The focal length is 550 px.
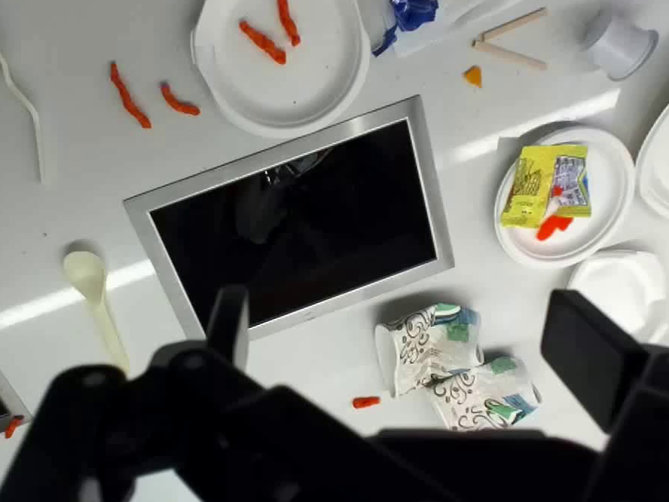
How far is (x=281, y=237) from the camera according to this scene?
543mm

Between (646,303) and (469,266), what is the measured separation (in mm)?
223

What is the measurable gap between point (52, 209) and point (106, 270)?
2.90 inches

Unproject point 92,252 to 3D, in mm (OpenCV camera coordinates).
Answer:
(-224, 2, 495)

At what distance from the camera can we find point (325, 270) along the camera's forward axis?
56.9cm

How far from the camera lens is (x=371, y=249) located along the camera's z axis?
0.571 meters

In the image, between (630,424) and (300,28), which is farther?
(300,28)

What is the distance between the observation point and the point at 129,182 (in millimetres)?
480

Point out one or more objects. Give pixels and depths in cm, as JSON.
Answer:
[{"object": "white plate", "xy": [324, 86], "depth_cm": 48.7}, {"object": "corn snacks", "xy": [263, 41], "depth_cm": 45.7}]

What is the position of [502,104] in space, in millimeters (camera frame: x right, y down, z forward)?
(156, -137, 533)

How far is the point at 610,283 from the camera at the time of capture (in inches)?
24.99

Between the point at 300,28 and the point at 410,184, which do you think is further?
the point at 410,184

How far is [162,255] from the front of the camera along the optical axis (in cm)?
51.2

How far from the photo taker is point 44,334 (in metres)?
0.518

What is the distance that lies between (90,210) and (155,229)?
0.059m

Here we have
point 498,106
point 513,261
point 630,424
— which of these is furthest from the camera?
point 513,261

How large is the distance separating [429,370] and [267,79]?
34.8cm

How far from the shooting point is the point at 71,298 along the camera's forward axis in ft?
1.673
